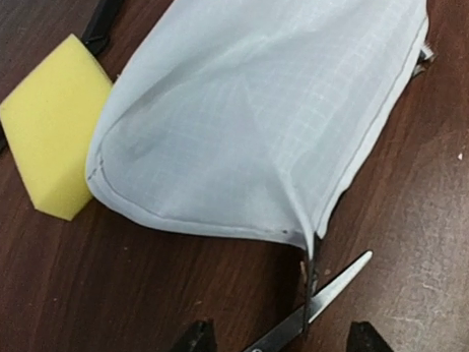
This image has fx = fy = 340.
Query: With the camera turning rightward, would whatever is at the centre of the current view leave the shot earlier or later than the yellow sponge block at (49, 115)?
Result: Later
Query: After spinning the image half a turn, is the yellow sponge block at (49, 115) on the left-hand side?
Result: No
